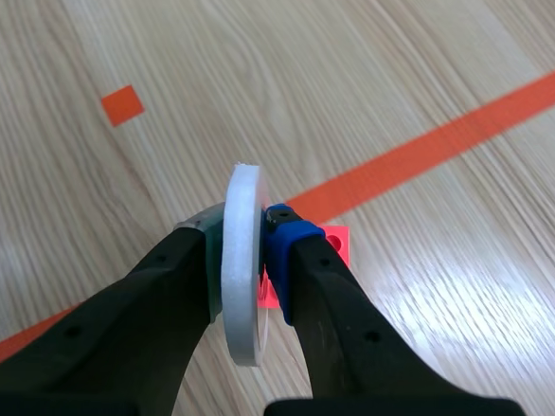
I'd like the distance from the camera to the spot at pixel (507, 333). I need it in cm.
approximately 18.5 cm
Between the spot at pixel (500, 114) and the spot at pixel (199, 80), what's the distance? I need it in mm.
approximately 183 mm
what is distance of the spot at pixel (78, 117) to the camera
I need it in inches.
approximately 8.3 in
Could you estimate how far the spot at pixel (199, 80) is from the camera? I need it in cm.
approximately 21.9 cm
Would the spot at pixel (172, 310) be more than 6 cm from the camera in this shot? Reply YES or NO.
YES
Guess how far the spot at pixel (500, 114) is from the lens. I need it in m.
approximately 0.220 m
